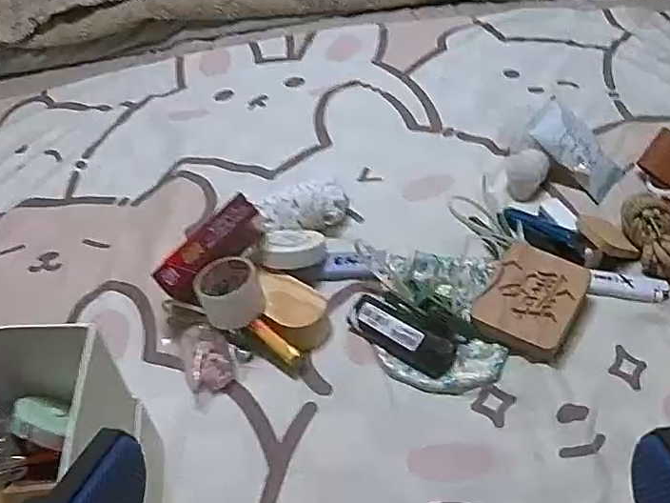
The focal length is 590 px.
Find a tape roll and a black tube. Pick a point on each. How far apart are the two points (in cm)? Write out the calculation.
Tape roll: pixel (228, 291), depth ≈ 39.2 cm
Black tube: pixel (402, 333), depth ≈ 37.6 cm
Difference in the image plane ≈ 12.1 cm
Depth difference = 39.2 − 37.6 = 1.6 cm
Distance = √(difference in the image plane² + depth difference²) = √(12.1² + 1.6²) = 12.2 cm
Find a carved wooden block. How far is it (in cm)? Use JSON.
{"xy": [533, 302], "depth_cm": 37.8}
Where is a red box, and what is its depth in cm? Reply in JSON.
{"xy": [209, 238], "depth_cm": 39.5}
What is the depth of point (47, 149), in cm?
60.4
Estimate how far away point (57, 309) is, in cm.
43.8
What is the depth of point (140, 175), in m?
0.564
